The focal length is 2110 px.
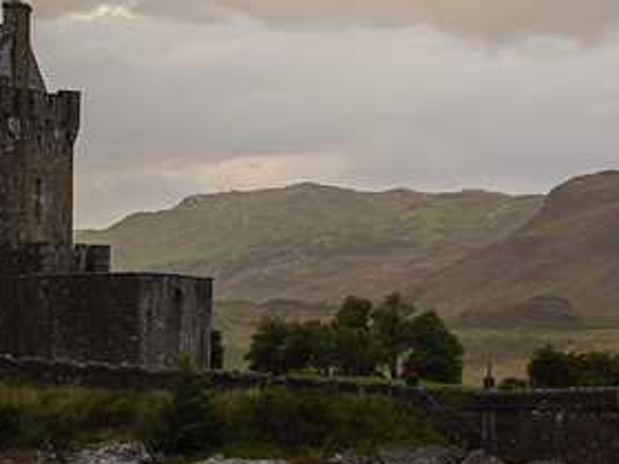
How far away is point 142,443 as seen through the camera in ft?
258

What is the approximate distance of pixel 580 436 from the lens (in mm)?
82301

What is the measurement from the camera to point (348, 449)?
7939 cm

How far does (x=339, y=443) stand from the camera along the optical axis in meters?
79.8

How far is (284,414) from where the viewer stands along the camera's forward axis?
8086cm

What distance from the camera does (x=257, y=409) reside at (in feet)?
265

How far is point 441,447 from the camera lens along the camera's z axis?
80712 mm
